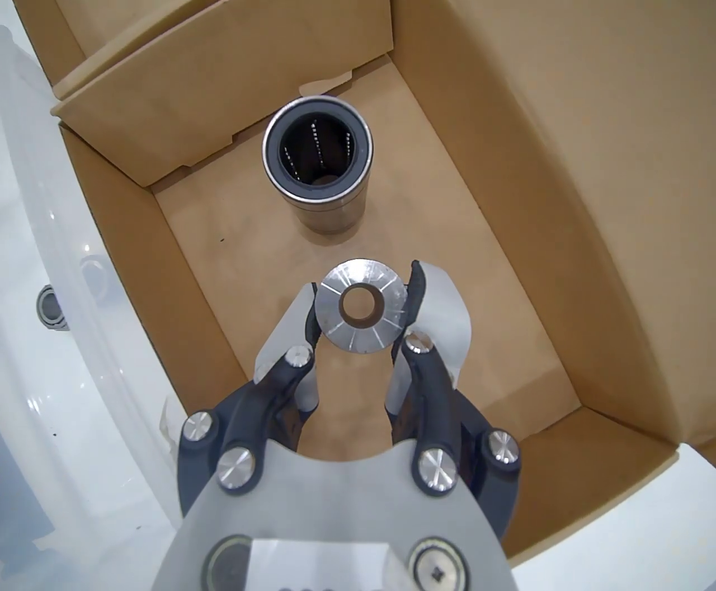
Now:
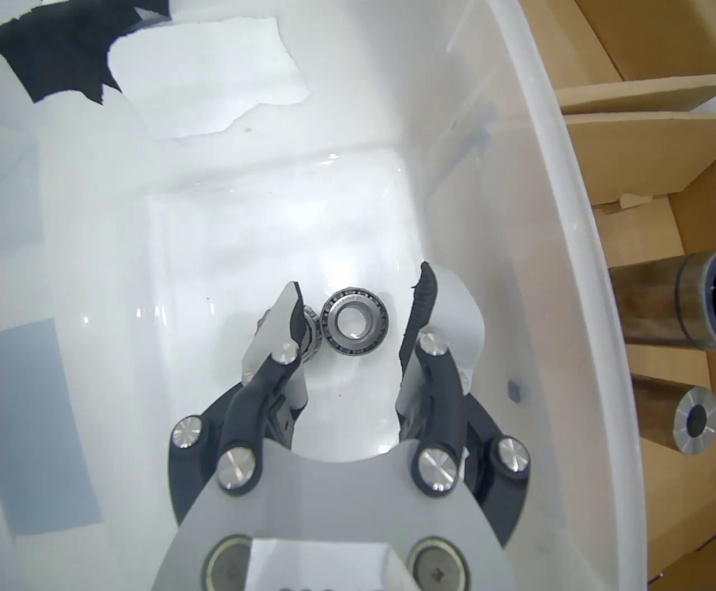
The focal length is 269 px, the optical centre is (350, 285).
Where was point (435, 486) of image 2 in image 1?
on the gripper
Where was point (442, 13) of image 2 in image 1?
out of view
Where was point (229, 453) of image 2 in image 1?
on the gripper
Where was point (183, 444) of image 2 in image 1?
on the gripper
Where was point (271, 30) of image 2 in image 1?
out of view
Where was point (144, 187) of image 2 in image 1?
out of view
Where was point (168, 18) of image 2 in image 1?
out of view
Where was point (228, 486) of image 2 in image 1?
on the gripper
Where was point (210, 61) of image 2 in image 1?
out of view
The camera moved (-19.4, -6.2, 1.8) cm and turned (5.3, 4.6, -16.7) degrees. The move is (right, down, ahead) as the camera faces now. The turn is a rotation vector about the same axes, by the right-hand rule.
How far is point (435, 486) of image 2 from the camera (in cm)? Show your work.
Same point in image 1: it moves with the camera, so can't triangulate
Depth by eye ≈ 5.2 cm
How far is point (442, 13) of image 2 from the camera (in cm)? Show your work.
Same point in image 1: out of view, so can't triangulate
Depth by eye ≈ 9.4 cm
